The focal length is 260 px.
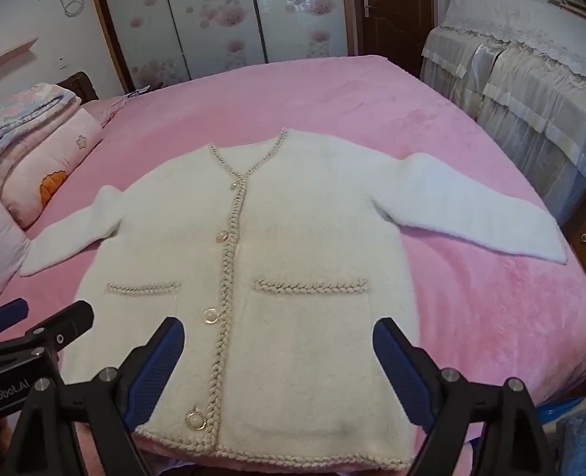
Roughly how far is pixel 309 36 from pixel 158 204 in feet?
6.58

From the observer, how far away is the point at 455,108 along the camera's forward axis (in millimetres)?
661

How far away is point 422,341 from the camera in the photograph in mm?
262

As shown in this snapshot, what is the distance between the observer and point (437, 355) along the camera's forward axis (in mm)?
249

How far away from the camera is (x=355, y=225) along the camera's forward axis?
1.255ft

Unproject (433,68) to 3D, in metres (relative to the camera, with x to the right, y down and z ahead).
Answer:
(1.029, -1.224, 1.397)

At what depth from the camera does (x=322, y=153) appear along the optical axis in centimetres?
52.1

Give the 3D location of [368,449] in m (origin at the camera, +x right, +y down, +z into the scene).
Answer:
(0.082, 0.216, 0.196)

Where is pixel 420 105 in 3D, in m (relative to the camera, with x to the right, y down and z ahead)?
(0.406, -0.419, 0.680)

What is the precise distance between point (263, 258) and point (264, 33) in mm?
2115

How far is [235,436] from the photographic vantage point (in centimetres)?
21.6

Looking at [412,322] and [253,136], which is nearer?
[412,322]

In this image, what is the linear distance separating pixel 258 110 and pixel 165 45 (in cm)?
182.1

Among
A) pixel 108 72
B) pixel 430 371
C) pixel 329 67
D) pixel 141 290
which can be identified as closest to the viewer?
pixel 430 371

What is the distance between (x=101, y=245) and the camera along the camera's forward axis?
0.42 metres

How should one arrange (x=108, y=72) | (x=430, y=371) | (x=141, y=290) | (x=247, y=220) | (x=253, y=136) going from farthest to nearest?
(x=108, y=72), (x=253, y=136), (x=247, y=220), (x=141, y=290), (x=430, y=371)

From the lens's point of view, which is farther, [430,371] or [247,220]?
[247,220]

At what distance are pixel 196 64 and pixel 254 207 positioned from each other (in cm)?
213.9

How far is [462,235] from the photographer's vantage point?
1.138ft

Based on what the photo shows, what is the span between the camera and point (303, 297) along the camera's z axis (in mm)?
310

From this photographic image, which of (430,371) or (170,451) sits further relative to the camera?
(170,451)

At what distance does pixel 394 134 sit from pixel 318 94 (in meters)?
0.38

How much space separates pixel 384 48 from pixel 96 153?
2775mm
